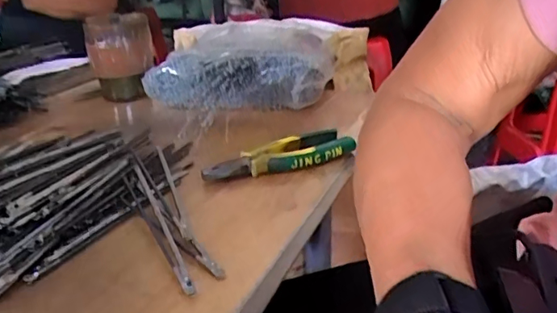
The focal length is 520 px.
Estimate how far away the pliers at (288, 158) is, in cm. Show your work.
Edge pixels: (201, 171), (355, 140)
True size across the view ≈ 15.4 cm
Size in pixels = √((355 - 201)² + (171 - 140)²) = 157 px
Depth = focal length · true size / size in pixels = 520 · 15.4 / 157 = 51.0 cm
